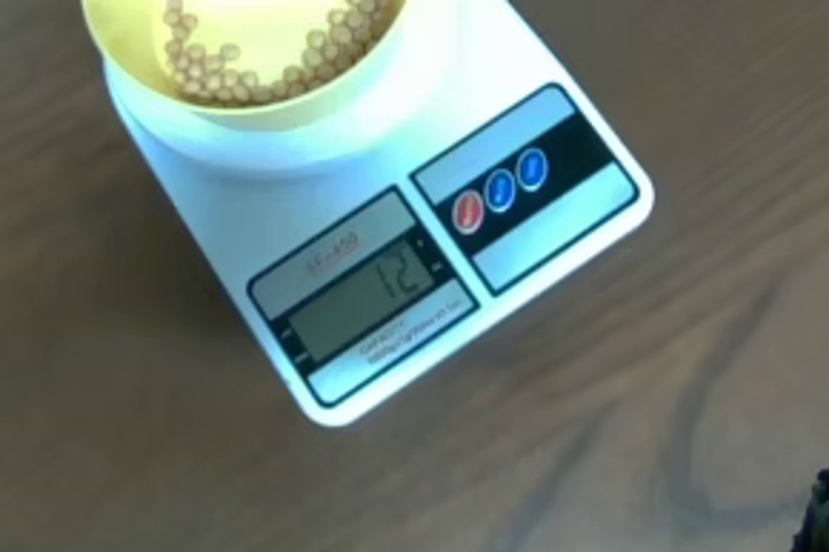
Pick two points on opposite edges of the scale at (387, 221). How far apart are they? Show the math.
Real size ≈ 15.2 cm
Opposite edges: (206, 260), (539, 38)
Size in the image = √((539 - 206)² + (260 - 38)²) = 400 px
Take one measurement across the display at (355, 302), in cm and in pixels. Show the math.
Real size ≈ 5.2 cm
Opposite edges: (300, 340), (419, 260)
Size in the image = √((419 - 300)² + (340 - 260)²) = 143 px
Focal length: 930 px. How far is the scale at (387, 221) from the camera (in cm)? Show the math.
Distance from the camera = focal length × real size / size in the image = 930 × 15.2 / 400 = 35.3 cm
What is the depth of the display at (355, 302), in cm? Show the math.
Distance from the camera = focal length × real size / size in the image = 930 × 5.2 / 143 = 33.8 cm
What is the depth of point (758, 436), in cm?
32.4
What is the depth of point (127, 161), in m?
0.39
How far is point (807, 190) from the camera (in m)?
0.35
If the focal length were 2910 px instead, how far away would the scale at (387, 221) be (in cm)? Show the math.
Distance from the camera = focal length × real size / size in the image = 2910 × 15.2 / 400 = 110.6 cm
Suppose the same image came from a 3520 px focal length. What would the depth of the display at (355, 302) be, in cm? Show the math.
Distance from the camera = focal length × real size / size in the image = 3520 × 5.2 / 143 = 128.0 cm
